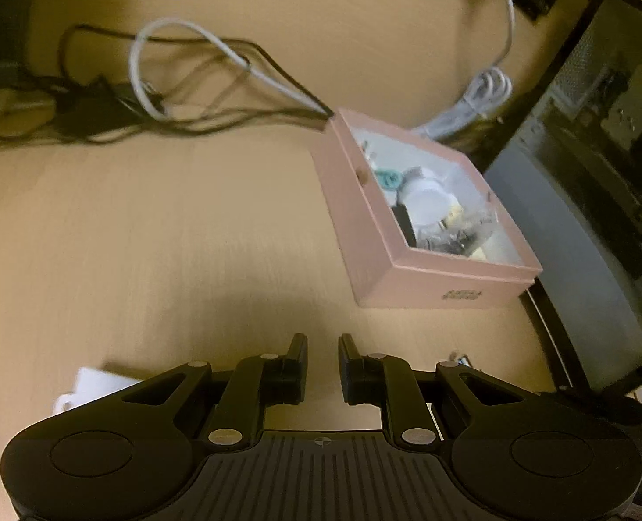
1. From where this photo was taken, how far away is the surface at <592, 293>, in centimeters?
Roughly 26.2 cm.
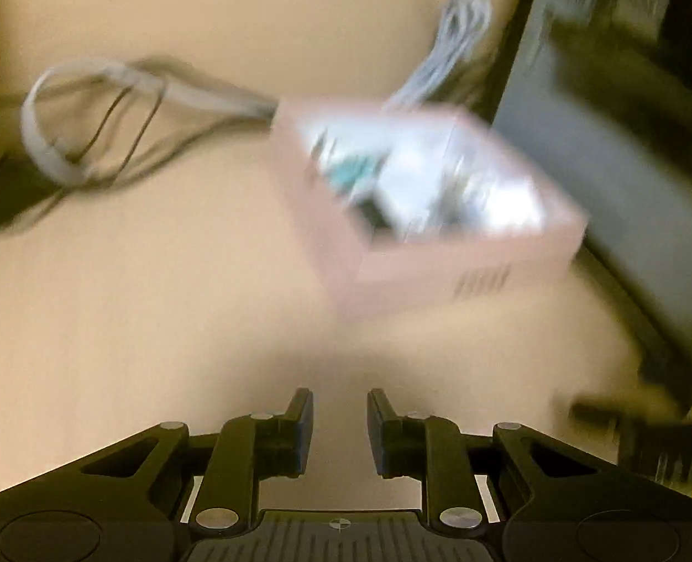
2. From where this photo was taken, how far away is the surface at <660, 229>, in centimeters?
Roughly 25.6 cm.
